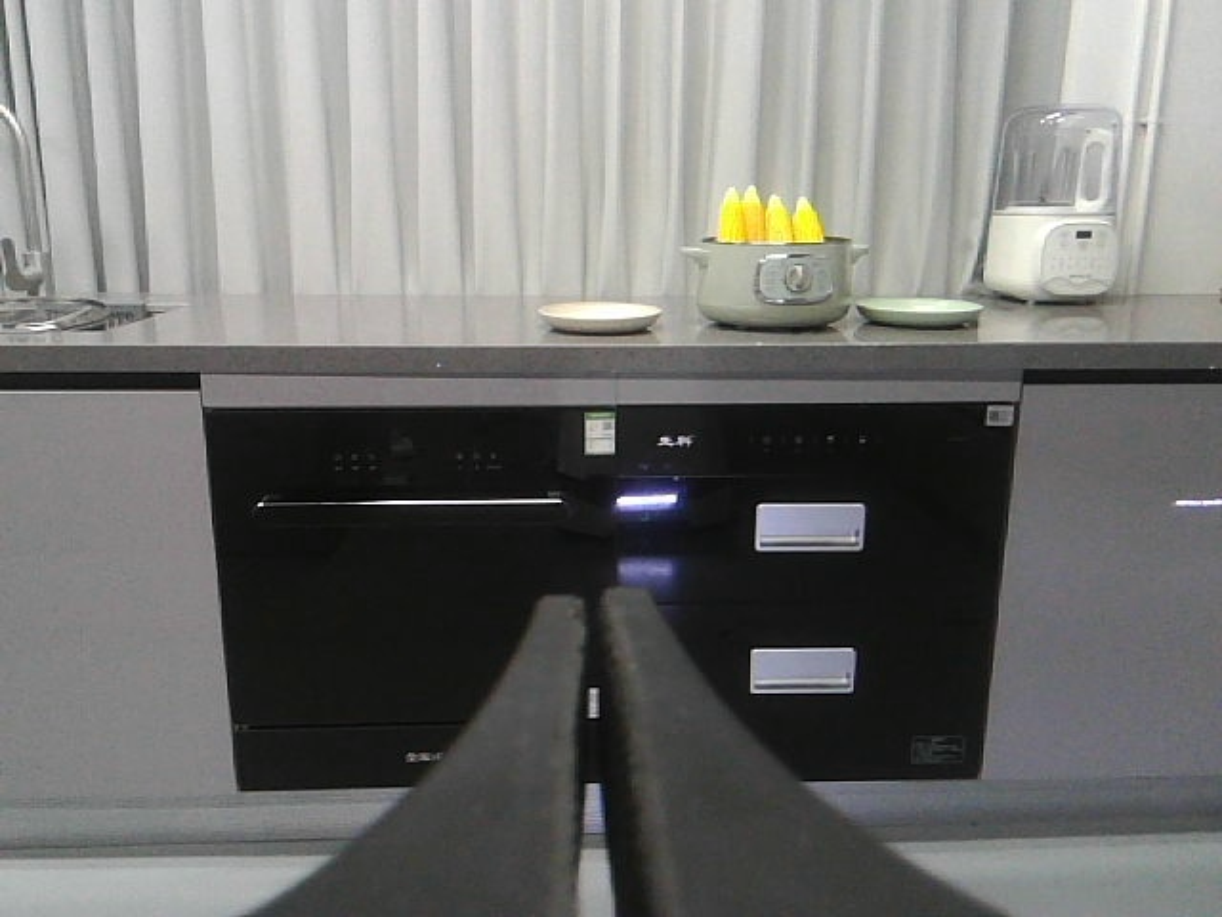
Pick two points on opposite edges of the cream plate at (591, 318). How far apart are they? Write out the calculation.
Physical span ≈ 16.9 cm
Edges: (543, 318), (655, 318)
Span in the image = 655 - 543 = 112 px
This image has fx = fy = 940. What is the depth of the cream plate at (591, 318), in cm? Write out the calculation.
Depth = focal length × physical span / span in the image = 940 × 16.9 / 112 = 141.8 cm
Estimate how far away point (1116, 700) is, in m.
1.489
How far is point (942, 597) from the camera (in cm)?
144.1
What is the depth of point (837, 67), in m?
1.846
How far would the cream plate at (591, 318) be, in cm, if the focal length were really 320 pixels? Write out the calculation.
Depth = focal length × physical span / span in the image = 320 × 16.9 / 112 = 48.3 cm
